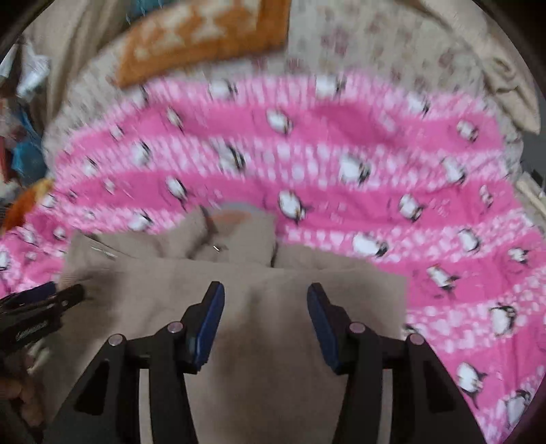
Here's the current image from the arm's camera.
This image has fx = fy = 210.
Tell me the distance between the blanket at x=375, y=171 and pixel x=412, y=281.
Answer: Just about 166 mm.
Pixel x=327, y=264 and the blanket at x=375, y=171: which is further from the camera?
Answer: Looks like the blanket at x=375, y=171.
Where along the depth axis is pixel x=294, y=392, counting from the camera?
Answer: 119 mm, roughly.
